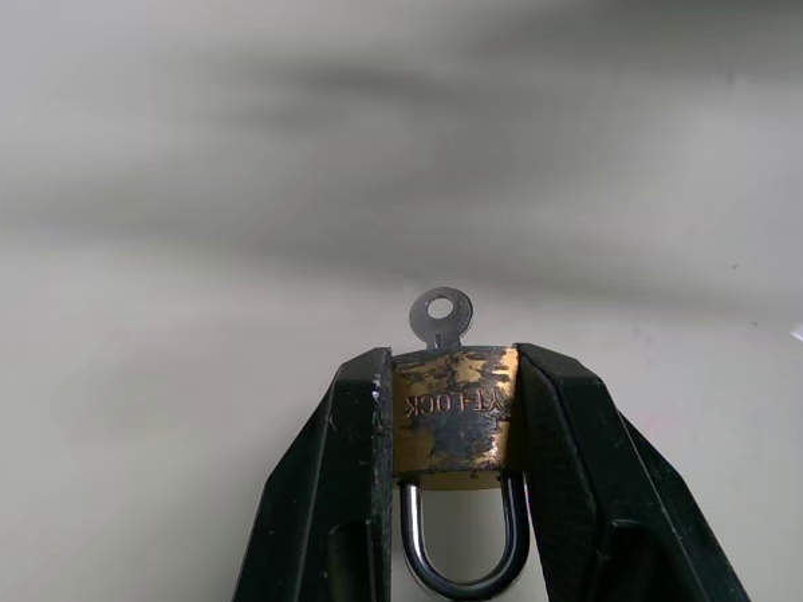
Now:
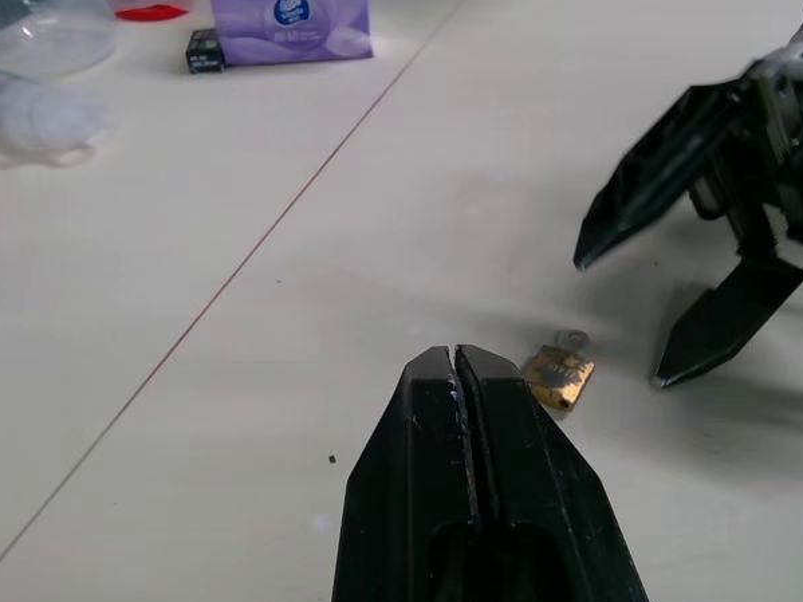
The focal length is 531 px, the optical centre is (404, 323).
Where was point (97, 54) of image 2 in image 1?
out of view
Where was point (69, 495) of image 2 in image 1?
out of view
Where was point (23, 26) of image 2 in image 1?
out of view
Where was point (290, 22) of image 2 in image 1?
out of view
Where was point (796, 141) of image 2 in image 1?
out of view
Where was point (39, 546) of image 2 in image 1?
out of view
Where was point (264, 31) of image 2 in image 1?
out of view
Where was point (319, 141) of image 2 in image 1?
out of view
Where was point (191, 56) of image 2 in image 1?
out of view
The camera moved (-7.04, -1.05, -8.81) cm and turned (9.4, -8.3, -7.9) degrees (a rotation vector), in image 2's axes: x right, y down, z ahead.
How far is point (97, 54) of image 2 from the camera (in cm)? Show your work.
In image 1: out of view, so can't triangulate
Depth by eye ≈ 40.9 cm
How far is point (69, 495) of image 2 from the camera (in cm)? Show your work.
In image 1: out of view, so can't triangulate
Depth by eye ≈ 18.5 cm
